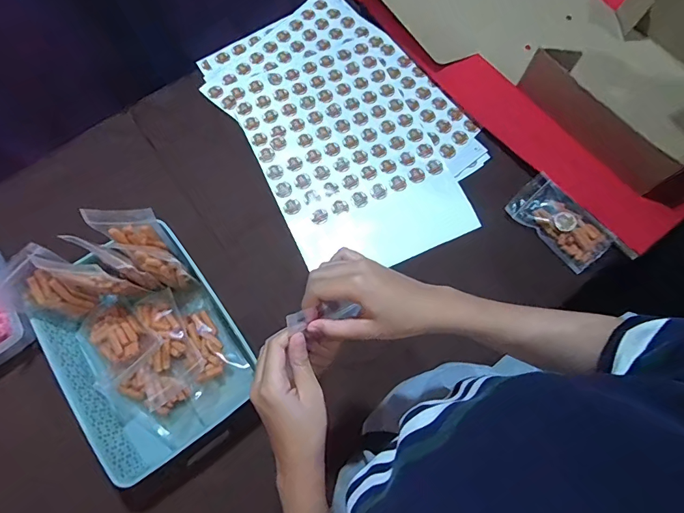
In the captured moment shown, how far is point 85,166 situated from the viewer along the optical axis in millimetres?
772

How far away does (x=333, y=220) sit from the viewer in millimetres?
730

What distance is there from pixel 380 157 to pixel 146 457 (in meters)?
0.627

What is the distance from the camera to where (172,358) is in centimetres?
60.8

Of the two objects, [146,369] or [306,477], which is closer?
[306,477]

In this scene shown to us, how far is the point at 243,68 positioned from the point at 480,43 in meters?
0.508

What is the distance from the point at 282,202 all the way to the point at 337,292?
42.9 centimetres

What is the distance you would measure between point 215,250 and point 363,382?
33.8cm

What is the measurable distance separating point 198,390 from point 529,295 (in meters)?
0.580

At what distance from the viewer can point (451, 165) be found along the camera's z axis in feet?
2.506

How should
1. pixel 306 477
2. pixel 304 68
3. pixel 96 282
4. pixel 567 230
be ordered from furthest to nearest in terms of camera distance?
pixel 304 68, pixel 567 230, pixel 96 282, pixel 306 477

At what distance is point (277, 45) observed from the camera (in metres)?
0.856

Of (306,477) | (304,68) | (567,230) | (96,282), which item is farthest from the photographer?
(304,68)

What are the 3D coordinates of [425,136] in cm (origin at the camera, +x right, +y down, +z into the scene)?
(16.2, -23.2, 78.6)

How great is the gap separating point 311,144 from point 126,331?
45.0cm

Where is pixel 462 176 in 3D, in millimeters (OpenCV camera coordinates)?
(225, -150, 757)

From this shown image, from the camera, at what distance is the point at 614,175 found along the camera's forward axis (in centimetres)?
74.2

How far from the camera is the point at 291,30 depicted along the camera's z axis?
0.867 m

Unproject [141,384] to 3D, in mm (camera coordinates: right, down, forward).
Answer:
(-299, 191, 606)

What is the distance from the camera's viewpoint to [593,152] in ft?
2.466

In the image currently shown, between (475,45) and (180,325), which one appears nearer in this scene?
(180,325)

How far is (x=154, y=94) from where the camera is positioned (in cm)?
79.6

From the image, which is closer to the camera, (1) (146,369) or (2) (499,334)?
(2) (499,334)
